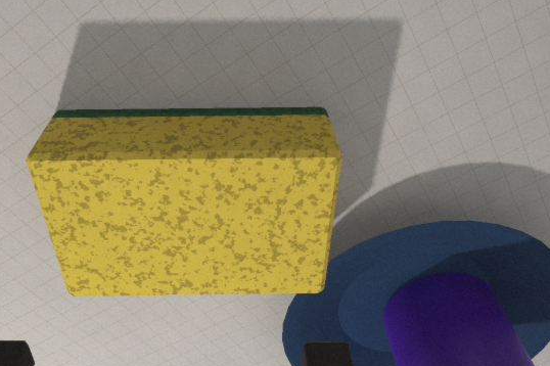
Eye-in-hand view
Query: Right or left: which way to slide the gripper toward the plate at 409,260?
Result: right
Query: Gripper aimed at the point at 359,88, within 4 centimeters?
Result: no
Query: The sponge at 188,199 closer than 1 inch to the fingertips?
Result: no
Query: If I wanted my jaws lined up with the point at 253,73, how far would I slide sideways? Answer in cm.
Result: right 2.6 centimeters
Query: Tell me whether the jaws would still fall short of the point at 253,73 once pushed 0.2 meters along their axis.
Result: no
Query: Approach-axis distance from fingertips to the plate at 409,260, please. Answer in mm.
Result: 93 millimeters
